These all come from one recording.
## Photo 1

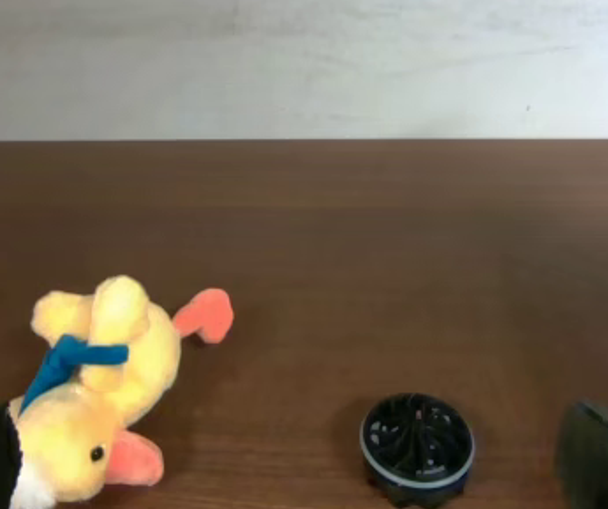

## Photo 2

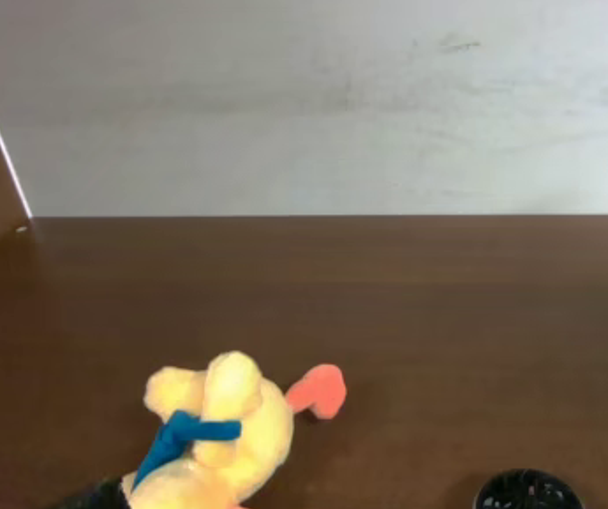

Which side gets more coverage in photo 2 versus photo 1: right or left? left
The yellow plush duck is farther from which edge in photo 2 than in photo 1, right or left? left
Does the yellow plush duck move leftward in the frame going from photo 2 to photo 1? yes
